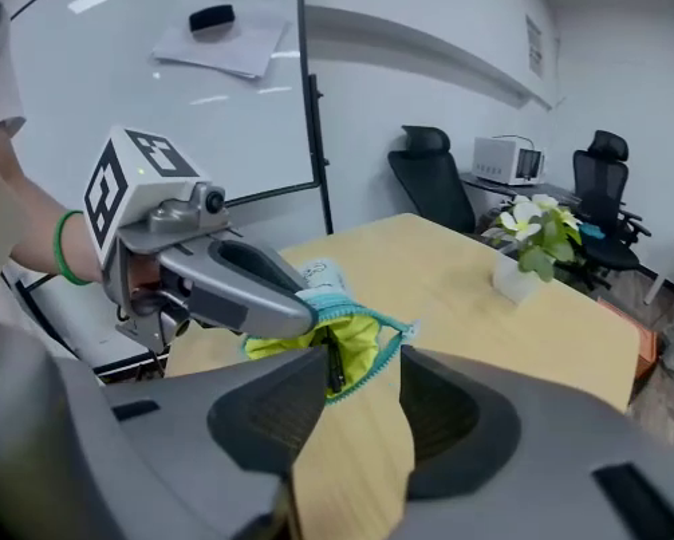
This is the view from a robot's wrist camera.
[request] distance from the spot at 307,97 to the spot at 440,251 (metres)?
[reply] roughly 0.534 m
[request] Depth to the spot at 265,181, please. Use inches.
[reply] I'd estimate 21.1 in.
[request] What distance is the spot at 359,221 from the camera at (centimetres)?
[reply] The spot at 359,221 sits about 106.6 cm away.
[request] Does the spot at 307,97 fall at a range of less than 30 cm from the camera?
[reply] nope
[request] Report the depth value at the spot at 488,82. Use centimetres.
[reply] It's 83.1 cm away.
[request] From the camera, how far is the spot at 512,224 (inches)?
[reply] That's 7.4 in.
